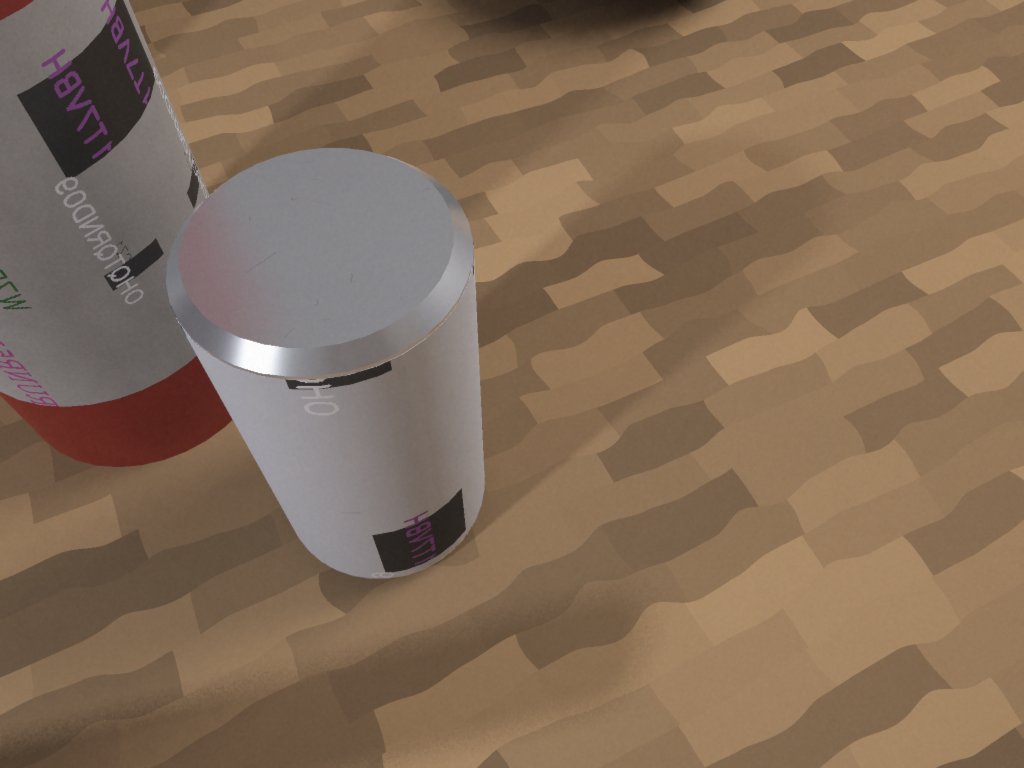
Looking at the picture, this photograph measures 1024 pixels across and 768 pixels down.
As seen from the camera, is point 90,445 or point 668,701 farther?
point 90,445

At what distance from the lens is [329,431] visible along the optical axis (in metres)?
0.17

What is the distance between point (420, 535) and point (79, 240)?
4.66 inches

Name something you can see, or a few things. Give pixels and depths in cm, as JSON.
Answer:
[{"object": "can", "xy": [344, 349], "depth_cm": 15.4}]

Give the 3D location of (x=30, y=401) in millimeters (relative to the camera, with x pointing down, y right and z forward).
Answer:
(5, -147, 241)

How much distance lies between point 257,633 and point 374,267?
0.452ft

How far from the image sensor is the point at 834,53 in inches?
16.14

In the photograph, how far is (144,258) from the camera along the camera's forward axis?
0.21m

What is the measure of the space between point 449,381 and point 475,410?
0.105 feet

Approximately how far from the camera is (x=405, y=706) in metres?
0.23

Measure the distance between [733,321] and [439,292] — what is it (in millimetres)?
182

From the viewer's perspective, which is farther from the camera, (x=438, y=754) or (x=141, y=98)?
(x=438, y=754)

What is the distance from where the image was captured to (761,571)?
0.26 m

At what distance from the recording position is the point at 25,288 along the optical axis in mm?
199

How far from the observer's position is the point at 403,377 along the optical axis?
16.5 centimetres

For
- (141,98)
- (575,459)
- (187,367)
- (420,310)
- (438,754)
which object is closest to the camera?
(420,310)

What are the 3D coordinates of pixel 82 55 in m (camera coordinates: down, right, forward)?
(-0.072, -0.095, 0.174)

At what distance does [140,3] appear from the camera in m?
0.43
